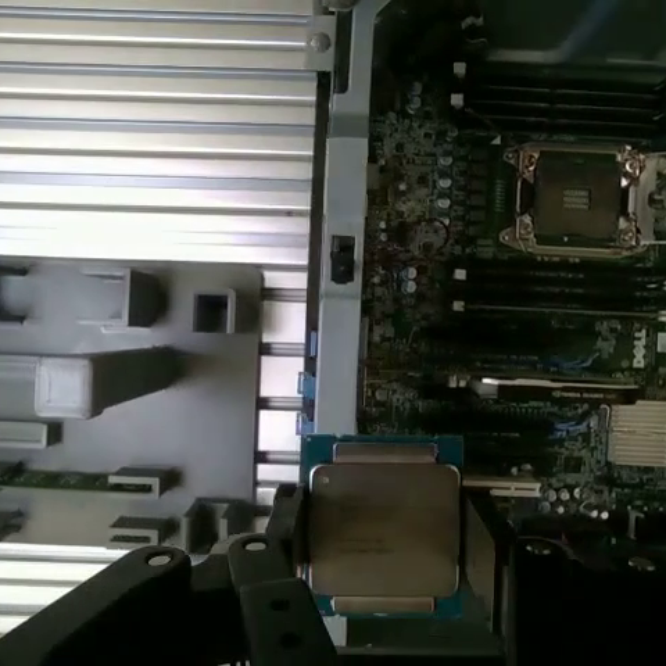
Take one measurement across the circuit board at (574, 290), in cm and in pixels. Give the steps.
True size: about 30.4 cm
Edges: (567, 514), (582, 73)
Size in pixels = sqrt((582 - 567)^2 + (514 - 73)^2) = 441 px
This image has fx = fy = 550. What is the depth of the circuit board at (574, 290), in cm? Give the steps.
Depth = focal length * true size / size in pixels = 550 * 30.4 / 441 = 37.9 cm
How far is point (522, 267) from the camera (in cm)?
37.4
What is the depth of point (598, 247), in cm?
37.5
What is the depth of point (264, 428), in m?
0.399
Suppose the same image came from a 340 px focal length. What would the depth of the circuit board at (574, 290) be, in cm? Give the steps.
Depth = focal length * true size / size in pixels = 340 * 30.4 / 441 = 23.4 cm
